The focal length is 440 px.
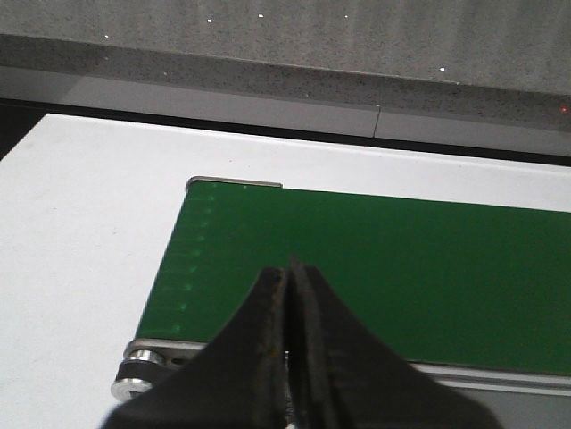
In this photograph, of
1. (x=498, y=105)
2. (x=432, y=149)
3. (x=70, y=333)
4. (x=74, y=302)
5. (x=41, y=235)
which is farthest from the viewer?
(x=432, y=149)

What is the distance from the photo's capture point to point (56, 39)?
500 millimetres

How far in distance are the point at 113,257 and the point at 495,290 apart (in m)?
0.303

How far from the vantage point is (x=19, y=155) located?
486 millimetres

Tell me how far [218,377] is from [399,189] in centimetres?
44.9

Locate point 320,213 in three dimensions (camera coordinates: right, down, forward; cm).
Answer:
(2.7, 1.5, 34.7)

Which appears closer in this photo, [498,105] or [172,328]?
[172,328]

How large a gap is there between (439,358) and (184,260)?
0.564 feet

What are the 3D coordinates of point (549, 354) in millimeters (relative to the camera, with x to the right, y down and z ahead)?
(155, 94, 259)

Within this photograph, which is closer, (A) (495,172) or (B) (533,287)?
(B) (533,287)

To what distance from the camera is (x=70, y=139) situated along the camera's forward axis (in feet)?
1.695

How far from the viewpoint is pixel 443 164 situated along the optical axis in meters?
0.535

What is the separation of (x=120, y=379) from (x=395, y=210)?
0.757 feet

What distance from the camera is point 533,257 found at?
323mm

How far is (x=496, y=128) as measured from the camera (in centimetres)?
52.7

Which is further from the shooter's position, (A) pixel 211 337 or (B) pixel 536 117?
(B) pixel 536 117

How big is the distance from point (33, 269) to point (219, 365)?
36.0 centimetres

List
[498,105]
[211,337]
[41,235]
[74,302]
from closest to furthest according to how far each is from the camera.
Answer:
[211,337] < [74,302] < [41,235] < [498,105]

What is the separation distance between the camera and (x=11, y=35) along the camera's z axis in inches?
19.79

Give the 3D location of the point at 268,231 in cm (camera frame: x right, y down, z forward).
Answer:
(-1.3, 2.7, 32.8)

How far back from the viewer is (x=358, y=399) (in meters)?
0.059

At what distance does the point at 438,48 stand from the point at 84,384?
0.527 metres

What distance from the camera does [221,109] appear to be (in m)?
0.547
